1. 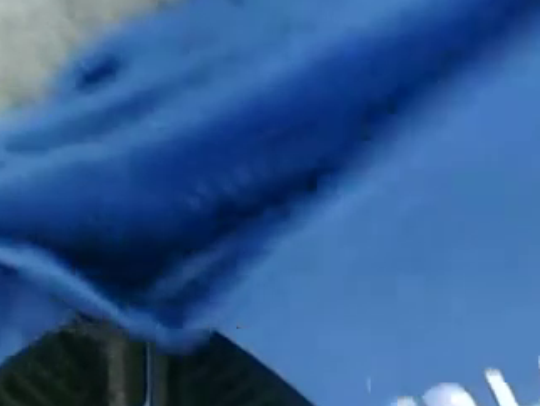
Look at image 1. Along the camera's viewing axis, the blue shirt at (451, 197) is 12 cm out.
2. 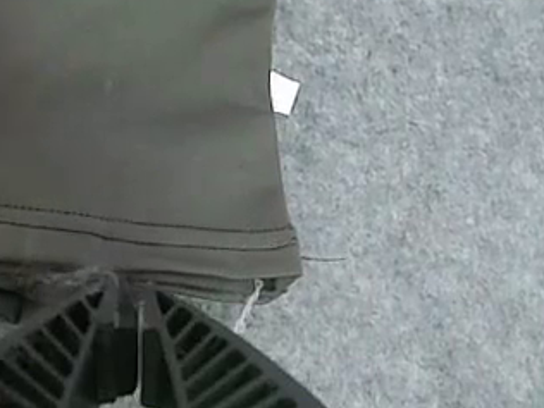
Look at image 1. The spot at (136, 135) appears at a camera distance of 11 cm.
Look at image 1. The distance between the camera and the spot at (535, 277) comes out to 13 cm.
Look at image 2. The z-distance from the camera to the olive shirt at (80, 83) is 25 cm.
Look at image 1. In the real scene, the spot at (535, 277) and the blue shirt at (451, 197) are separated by 2 cm, point to point.
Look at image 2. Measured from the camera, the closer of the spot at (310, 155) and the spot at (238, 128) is the spot at (238, 128).
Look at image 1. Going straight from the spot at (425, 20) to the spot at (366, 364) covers 6 cm.
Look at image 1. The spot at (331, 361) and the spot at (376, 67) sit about 5 cm from each other.
